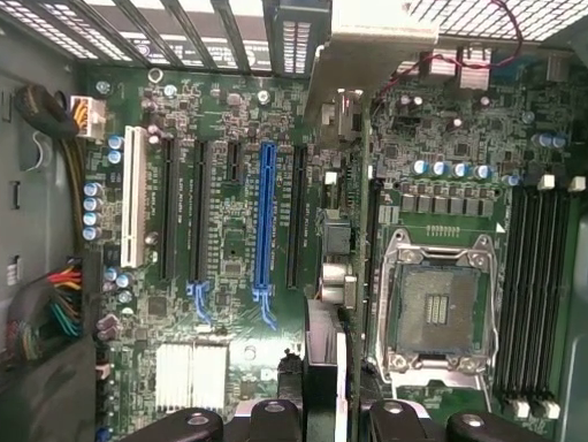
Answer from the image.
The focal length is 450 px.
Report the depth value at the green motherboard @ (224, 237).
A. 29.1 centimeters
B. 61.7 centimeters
A
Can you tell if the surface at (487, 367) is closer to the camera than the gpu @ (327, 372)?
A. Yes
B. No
B
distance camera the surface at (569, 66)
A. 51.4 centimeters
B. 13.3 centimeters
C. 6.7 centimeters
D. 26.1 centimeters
D
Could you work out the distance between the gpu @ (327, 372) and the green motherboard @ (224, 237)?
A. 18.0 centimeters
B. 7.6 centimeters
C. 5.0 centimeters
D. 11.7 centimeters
A
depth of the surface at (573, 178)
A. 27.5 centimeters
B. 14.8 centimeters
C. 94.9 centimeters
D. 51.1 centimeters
A
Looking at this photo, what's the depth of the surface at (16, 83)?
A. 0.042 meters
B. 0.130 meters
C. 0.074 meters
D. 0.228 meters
D
